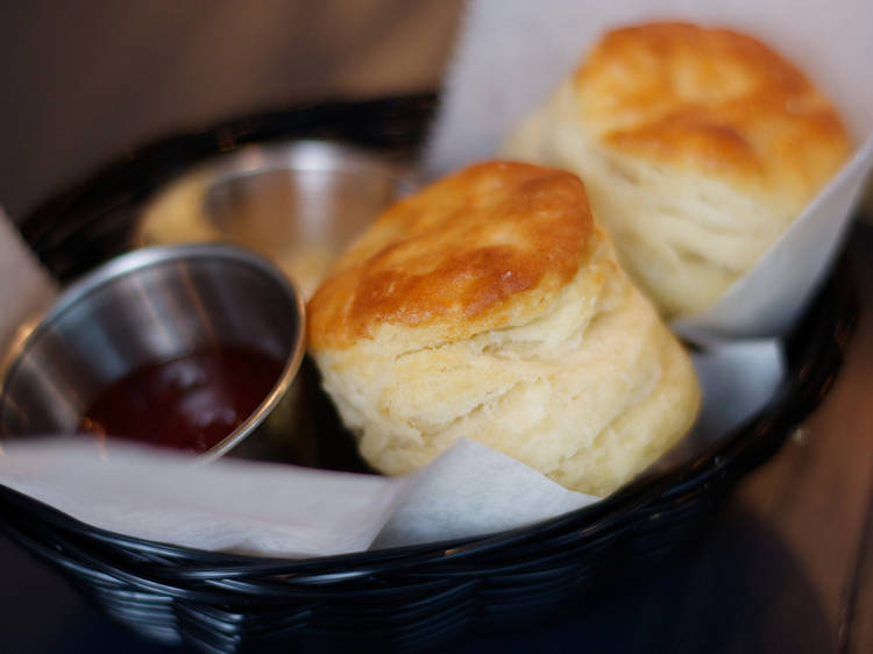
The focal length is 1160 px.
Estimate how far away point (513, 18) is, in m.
0.294
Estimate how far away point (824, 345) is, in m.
0.228
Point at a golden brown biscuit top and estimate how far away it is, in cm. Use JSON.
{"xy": [459, 255], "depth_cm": 21.2}
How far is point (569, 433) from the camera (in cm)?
20.5
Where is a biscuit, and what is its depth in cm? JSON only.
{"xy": [499, 333], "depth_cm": 20.8}
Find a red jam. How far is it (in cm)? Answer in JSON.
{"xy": [184, 399], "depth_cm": 24.0}
